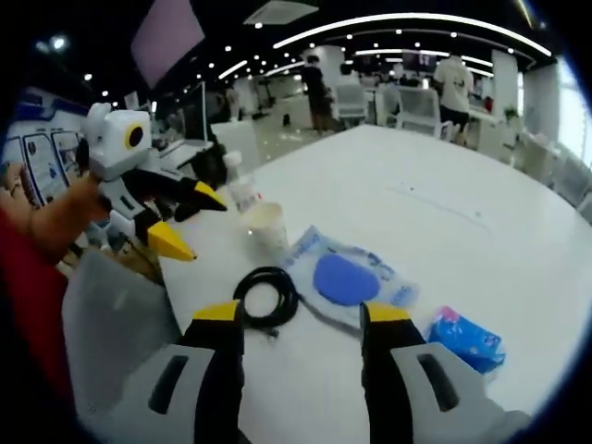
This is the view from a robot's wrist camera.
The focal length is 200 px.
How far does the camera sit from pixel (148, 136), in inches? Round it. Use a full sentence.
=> Looking through the camera, pixel (148, 136) is about 6 inches away.
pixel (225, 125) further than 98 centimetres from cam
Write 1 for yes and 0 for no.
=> 1
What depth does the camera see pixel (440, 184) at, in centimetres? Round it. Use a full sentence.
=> Seen from the camera, pixel (440, 184) lies at a depth of 45 centimetres.
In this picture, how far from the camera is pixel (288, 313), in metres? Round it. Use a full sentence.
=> The camera is separated from pixel (288, 313) by 0.25 metres.
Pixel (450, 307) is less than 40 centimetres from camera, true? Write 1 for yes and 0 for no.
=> 1
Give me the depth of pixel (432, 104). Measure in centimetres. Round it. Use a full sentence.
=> From the lens, pixel (432, 104) is about 127 centimetres away.
